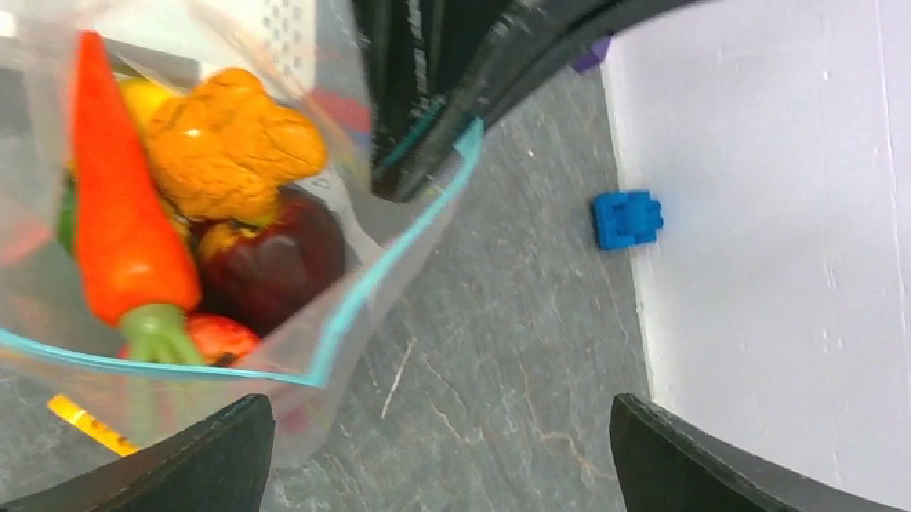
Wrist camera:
The orange carrot and the blue block: which is further from the camera?
A) the orange carrot B) the blue block
Answer: B)
I'm wondering how far the orange carrot at pixel column 141, row 283 is from the dark maroon apple at pixel column 271, row 265.
A) 5.6 cm B) 3.6 cm
Answer: A)
Tell me how long the dark maroon apple is, end to end.
A) 9.1 cm B) 6.4 cm
Answer: B)
The blue block width?
A) 9.7 cm B) 5.3 cm C) 17.8 cm
Answer: B)
Estimate the dark maroon apple's real width, not how big it looks in the image.
A) 2.8 cm B) 4.2 cm
Answer: B)
Let me know the depth of the dark maroon apple.
A) 72.6 cm B) 44.0 cm C) 16.1 cm D) 26.6 cm
Answer: D)
